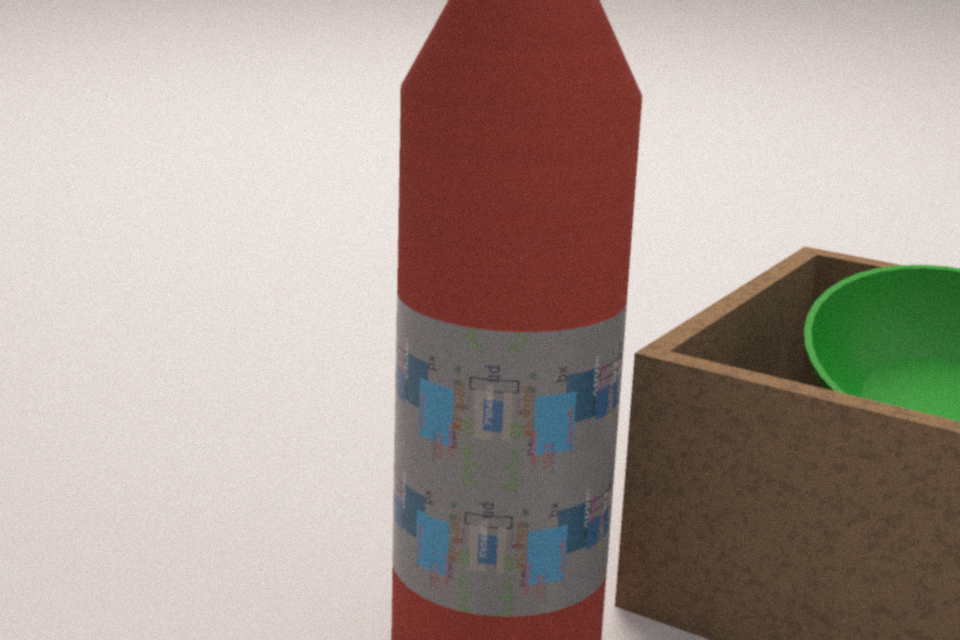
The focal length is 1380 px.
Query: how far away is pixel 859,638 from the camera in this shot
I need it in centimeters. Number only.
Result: 54.9
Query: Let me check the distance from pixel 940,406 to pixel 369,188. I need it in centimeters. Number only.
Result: 77.0
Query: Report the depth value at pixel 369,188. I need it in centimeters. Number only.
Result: 129.9
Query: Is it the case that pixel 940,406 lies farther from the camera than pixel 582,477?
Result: Yep
